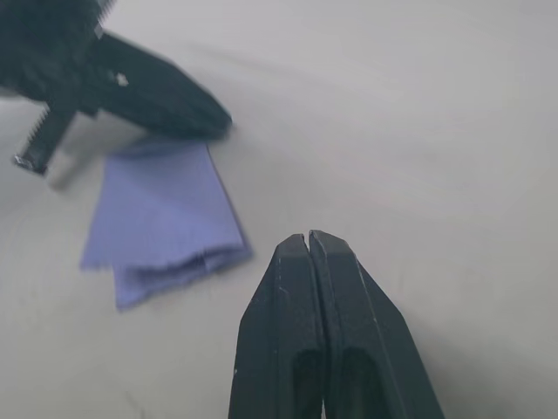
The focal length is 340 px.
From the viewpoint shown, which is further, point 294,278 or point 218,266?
point 218,266

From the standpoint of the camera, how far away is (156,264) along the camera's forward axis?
0.131 m

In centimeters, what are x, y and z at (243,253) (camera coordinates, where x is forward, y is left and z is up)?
(13.2, 1.4, -1.8)

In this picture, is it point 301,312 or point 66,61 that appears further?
point 66,61

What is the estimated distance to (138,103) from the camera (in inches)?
6.40

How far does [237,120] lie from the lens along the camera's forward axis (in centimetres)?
19.2

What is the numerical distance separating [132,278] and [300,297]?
9.0 cm

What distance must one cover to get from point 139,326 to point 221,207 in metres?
0.056

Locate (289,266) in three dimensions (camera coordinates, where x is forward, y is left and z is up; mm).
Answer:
(73, -2, -13)

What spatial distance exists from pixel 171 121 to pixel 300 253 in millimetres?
120

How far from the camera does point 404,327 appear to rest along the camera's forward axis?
63mm

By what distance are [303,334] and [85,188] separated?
0.164 metres

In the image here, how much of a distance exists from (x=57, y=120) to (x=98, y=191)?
0.125 feet

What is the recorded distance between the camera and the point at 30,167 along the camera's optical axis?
0.161 m

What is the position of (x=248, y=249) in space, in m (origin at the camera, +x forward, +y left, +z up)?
(0.133, 0.012, -0.016)

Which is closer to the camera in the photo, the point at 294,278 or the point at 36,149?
the point at 294,278

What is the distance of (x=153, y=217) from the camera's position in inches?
5.89

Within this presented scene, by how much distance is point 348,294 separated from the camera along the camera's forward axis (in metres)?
0.067

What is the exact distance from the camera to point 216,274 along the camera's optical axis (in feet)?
0.423

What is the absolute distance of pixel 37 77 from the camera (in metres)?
0.151

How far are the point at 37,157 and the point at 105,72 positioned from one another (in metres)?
0.051
